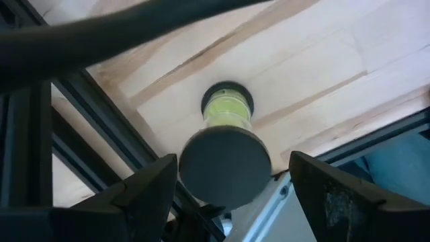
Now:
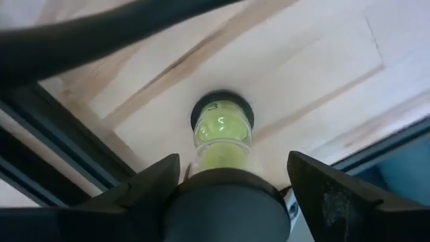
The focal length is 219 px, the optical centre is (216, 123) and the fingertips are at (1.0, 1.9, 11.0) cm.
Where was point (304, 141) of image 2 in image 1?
[296, 132]
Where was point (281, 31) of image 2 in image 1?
[282, 36]
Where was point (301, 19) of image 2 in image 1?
[299, 28]
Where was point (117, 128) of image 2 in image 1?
[140, 107]
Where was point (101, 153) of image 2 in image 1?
[125, 128]
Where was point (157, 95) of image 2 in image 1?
[176, 81]
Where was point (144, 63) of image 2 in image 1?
[169, 54]
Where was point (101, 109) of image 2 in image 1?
[128, 91]
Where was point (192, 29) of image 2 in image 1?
[211, 29]
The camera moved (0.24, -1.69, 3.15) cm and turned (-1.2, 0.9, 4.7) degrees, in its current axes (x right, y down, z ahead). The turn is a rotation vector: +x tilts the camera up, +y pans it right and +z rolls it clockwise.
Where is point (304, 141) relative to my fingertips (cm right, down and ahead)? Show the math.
Match in image 1: (296, 132)
Lens distortion: small
Without the rotation = (296, 132) rotated by (1.2, -0.9, -4.7) degrees = (292, 121)
Shift in y = 121 - 141 = -20 px
Pixels from centre = 121 - 123 = -2 px
Depth = (focal length · move down - pixels from centre · move ahead) / shift = (219 · (-1.69) - (-2) · 3.15) / (-20) = (-370.11 - (-6.3)) / (-20) = -363.81 / (-20) = 18.2 cm
Right of the camera = (x - centre x) · depth / focal length = (304 - 216) · 18.2 / 219 = 7.3 cm
Down from the camera = (y - centre y) · depth / focal length = (141 - 123) · 18.2 / 219 = 1.5 cm
Offset = (right, down, depth) - fingertips = (7.3, 1.5, 18.2) - (1.0, 1.9, 11.0) = (6.3, -0.4, 7.2) cm
Between the fingers? no
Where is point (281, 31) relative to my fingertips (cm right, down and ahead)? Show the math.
Match in image 1: (282, 36)
Lens distortion: small, but the parallax is too slight for a reliable depth
Depth by eye ≈ 13.9 cm
Right of the camera = (x - centre x) · depth / focal length = (281 - 216) · 13.9 / 219 = 4.1 cm
Down from the camera = (y - centre y) · depth / focal length = (31 - 123) · 13.9 / 219 = -5.8 cm
Offset = (right, down, depth) - fingertips = (4.1, -5.8, 13.9) - (1.0, 1.9, 11.0) = (3.1, -7.7, 2.9) cm
Between the fingers? no
